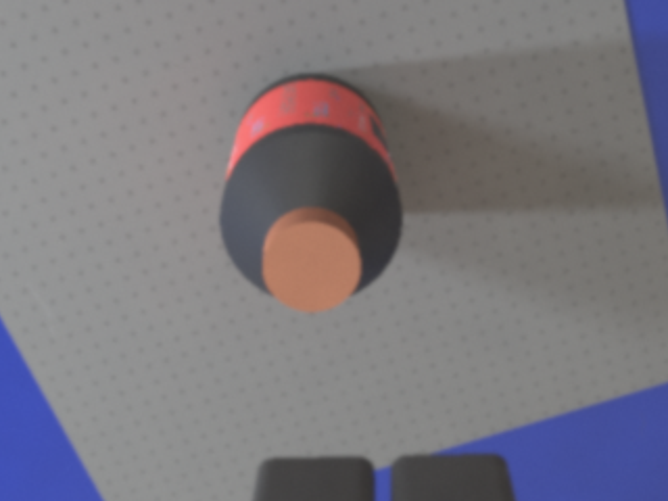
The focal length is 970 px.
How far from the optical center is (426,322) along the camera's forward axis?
0.451 meters

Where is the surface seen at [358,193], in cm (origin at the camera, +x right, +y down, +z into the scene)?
(0.8, -1.8, 31.6)

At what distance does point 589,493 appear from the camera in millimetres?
493

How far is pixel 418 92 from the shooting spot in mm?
409

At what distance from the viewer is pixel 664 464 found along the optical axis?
0.487 m

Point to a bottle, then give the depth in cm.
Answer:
(312,193), 31.0 cm

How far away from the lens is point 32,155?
41.7 centimetres

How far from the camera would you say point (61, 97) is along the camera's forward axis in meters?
0.407

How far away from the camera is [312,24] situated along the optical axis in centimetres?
39.8

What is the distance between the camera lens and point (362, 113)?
371 millimetres

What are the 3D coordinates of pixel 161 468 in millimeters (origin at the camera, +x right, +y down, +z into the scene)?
(-85, 108, 479)
